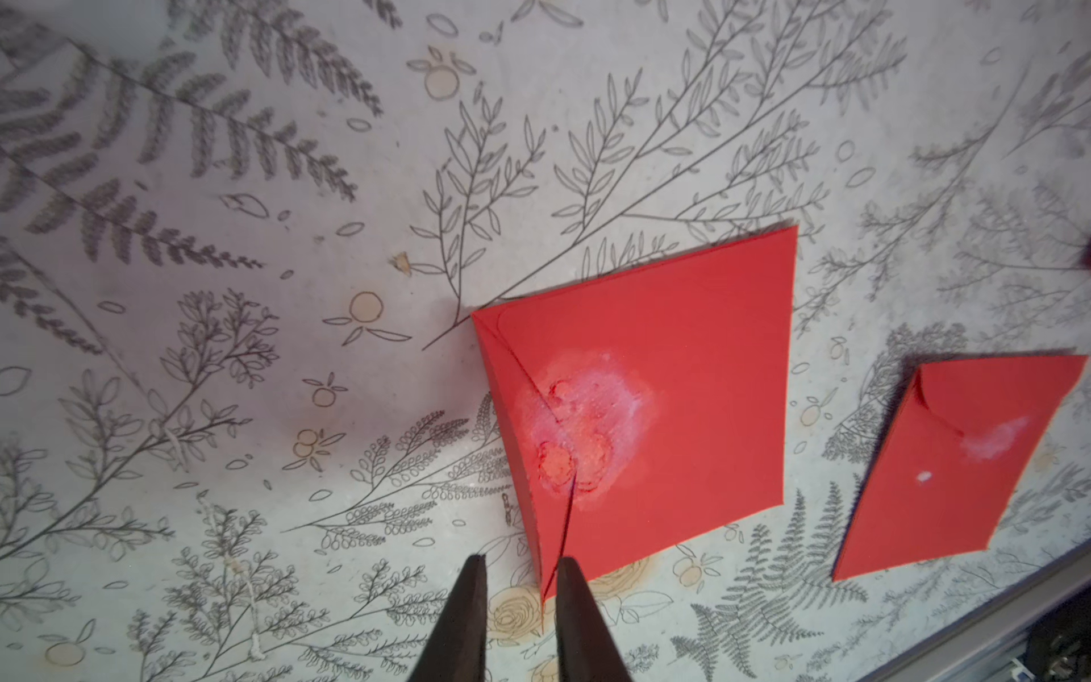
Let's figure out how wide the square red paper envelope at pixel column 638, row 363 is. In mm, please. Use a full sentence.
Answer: The width across the square red paper envelope at pixel column 638, row 363 works out to 106 mm.
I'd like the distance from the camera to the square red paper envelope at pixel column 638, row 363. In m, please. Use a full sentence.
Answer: Seen from the camera, the square red paper envelope at pixel column 638, row 363 lies at a depth of 0.124 m.
